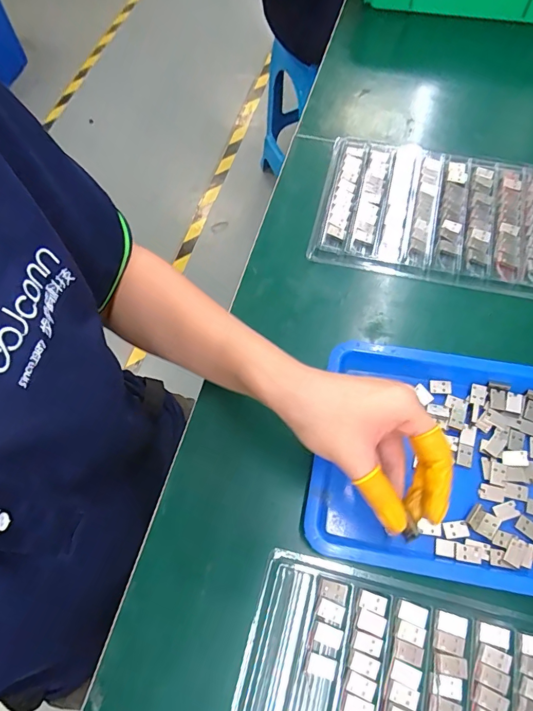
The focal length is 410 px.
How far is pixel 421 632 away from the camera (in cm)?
26.4

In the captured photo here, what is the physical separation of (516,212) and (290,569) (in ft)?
1.342

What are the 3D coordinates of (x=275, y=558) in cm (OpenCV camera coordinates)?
(0.7, 15.4, 29.5)

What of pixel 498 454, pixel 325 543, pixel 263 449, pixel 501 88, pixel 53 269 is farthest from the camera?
pixel 501 88

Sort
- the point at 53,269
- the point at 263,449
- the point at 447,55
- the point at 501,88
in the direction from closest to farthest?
1. the point at 53,269
2. the point at 263,449
3. the point at 501,88
4. the point at 447,55

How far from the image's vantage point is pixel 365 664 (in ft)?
0.842

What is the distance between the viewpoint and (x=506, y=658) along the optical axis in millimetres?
252

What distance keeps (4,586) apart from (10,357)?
0.362ft

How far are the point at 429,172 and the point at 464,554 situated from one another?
1.263 ft

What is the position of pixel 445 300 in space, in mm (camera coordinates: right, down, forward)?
(173, -49, 397)

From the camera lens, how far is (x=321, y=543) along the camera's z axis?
0.278 m

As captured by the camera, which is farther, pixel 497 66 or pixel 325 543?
pixel 497 66

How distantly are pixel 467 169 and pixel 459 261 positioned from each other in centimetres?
12.0

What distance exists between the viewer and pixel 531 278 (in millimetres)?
396

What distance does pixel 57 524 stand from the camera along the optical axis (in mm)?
221

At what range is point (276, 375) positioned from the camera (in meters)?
0.262

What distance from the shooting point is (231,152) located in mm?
1675

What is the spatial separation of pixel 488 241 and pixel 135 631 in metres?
0.459

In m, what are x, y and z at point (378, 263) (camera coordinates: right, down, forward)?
(0.112, -0.087, 0.418)

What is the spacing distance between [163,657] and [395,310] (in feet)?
1.125

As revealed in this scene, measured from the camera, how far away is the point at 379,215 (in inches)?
17.29

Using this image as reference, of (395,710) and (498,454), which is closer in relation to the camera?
(395,710)

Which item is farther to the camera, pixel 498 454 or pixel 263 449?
pixel 263 449
